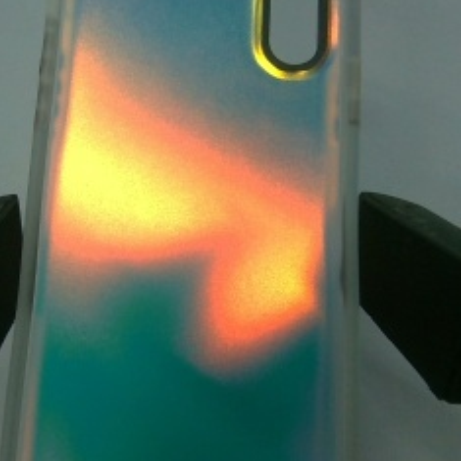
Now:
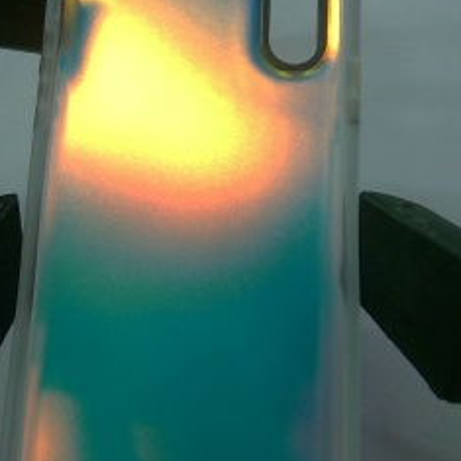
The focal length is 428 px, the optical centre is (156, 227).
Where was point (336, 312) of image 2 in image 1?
moved
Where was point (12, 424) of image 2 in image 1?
on the gripper
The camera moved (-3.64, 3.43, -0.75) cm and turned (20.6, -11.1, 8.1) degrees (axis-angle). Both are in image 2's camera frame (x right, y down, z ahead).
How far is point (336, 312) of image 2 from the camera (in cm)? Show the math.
In image 1: it moved, so can't triangulate
Depth by eye ≈ 8.1 cm
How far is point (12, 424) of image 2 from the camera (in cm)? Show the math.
In image 1: it moves with the camera, so can't triangulate
Depth by eye ≈ 8.1 cm
